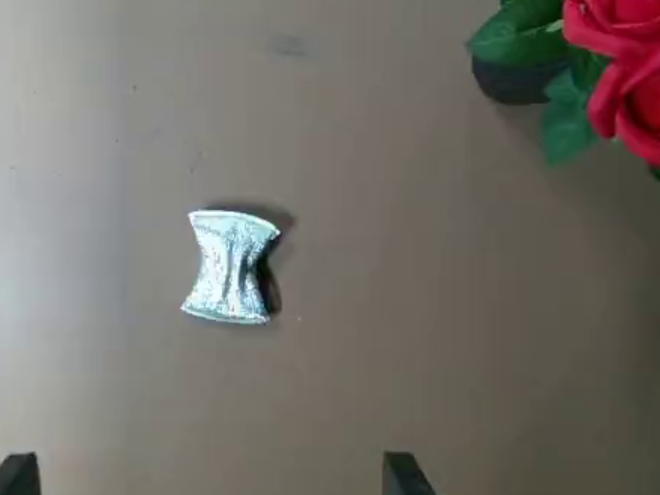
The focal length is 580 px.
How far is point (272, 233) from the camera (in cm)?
60.0
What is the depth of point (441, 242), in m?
0.61
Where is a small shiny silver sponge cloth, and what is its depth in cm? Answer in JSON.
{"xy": [234, 239], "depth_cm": 60.2}
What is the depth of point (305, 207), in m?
0.61
